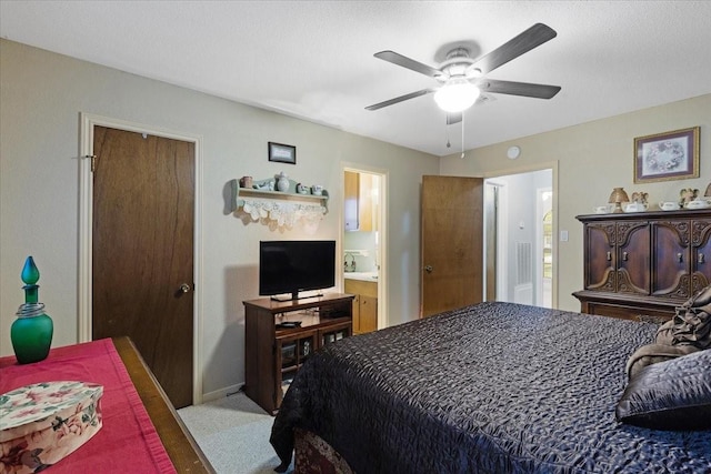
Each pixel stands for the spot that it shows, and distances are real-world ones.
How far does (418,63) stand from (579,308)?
3116mm

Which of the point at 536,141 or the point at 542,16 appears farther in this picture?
the point at 536,141

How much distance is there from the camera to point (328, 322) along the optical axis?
292cm

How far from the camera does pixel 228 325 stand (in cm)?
289

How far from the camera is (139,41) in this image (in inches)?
80.4

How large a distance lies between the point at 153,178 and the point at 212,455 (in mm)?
1925

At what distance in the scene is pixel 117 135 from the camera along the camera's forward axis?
2369 millimetres

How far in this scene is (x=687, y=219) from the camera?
2.56 meters

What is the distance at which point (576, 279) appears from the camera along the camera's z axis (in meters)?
3.53

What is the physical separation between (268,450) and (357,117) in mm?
2813

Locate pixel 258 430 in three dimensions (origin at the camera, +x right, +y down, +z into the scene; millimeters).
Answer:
(-677, 1347, 2381)

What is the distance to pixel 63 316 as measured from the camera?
218 cm

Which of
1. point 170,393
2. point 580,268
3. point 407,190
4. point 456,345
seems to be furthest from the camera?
point 407,190

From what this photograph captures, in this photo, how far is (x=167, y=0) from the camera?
1.70 metres

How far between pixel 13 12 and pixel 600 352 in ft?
10.9

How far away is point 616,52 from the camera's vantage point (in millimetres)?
2129

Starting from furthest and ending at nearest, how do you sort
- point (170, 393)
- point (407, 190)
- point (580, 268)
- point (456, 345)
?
point (407, 190)
point (580, 268)
point (170, 393)
point (456, 345)

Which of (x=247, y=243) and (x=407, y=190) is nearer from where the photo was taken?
(x=247, y=243)

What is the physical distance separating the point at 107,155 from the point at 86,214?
424 mm

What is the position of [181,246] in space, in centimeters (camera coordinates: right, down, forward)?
(-135, 8, 264)

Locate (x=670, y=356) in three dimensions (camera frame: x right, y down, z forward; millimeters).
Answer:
(1002, 382, 1087)

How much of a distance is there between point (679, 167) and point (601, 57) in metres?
1.50
